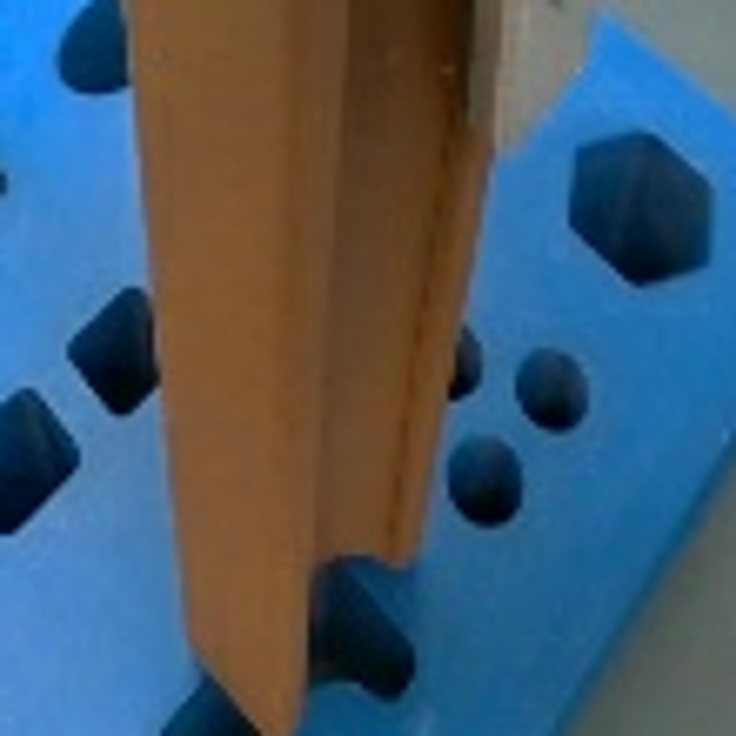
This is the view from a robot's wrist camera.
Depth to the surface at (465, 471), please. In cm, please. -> 25.9 centimetres, roughly.
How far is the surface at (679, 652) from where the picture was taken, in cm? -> Its depth is about 28.6 centimetres.
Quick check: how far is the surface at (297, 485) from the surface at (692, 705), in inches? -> About 6.5 inches, straight-line.
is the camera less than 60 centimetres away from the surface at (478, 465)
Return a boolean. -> True
